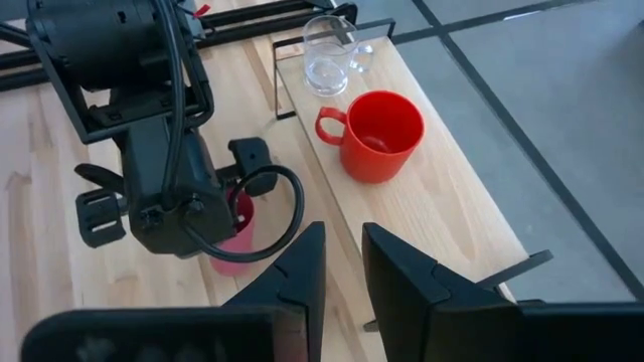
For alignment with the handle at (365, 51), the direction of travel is right.
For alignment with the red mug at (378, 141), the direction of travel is right.
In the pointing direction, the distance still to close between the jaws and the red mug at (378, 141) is 33.5 cm.
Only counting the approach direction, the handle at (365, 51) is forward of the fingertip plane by 37.4 cm.
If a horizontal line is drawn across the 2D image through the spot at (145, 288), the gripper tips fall above it.
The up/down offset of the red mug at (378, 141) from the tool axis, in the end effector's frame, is 5.0 cm down.
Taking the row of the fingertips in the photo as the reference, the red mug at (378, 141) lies above it.
